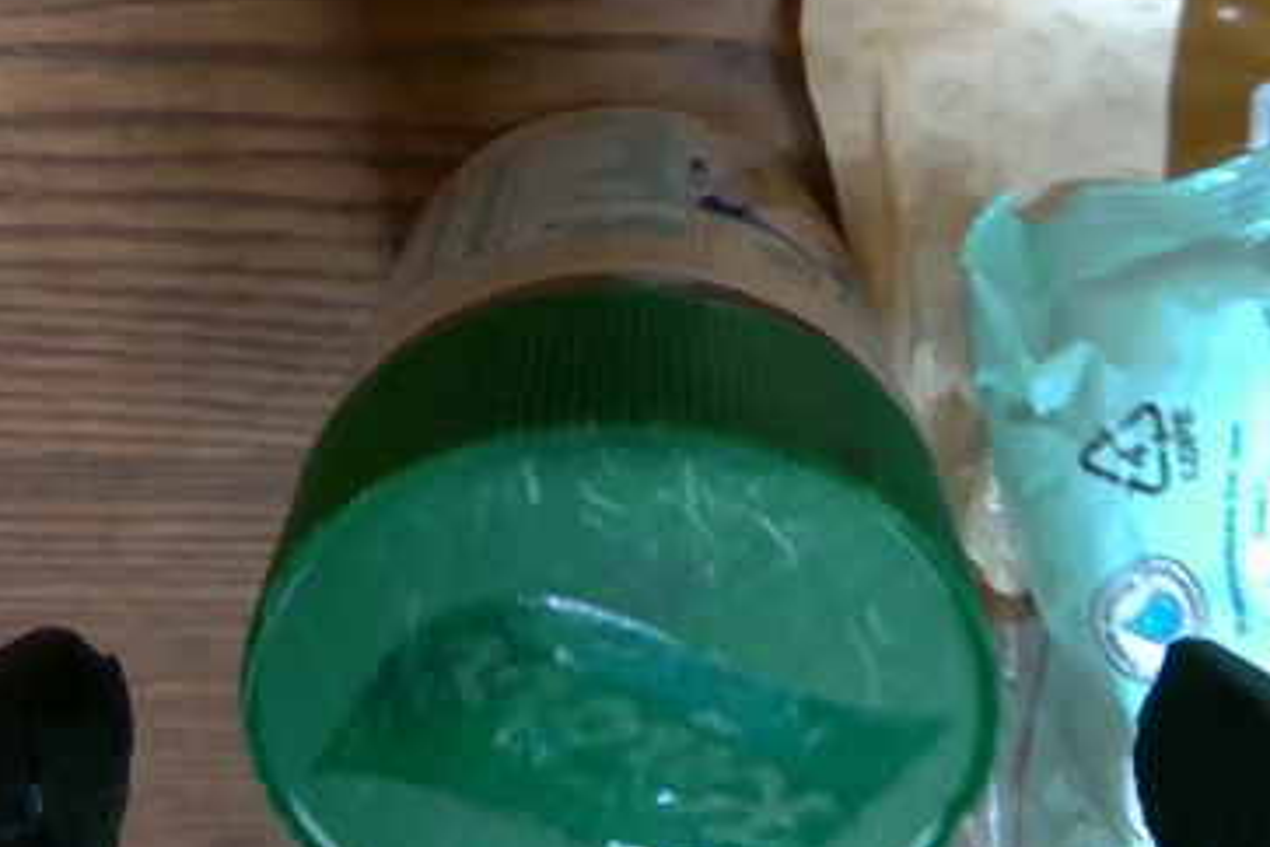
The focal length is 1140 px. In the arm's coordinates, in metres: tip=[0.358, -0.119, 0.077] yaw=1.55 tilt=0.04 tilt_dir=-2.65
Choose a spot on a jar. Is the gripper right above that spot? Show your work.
Jar: at (621, 684)
Spot straight below the gripper: (593, 698)
Offset right in the picture ≈ 0.002 m
Offset up in the picture ≈ 0.002 m
Picture right, in the arm's axes = (cos(yaw), sin(yaw)) = (cos(1.55), sin(1.55)) = (0.021, 1.000)
Picture up, in the arm's axes = (-sin(yaw), cos(yaw)) = (-1.000, 0.021)
Move = offset right × picture right + offset up × picture up = 0.002 × (0.021, 1.000) + 0.002 × (-1.000, 0.021) = (-0.002, 0.002) m
Target = tip + move = (0.358, -0.119) + (-0.002, 0.002) = (0.356, -0.117) m
Length of the move = √((-0.002)² + 0.002²) = 0.003 m
Lined up (within 0.02 m)? 0.003 < 0.02, so yes
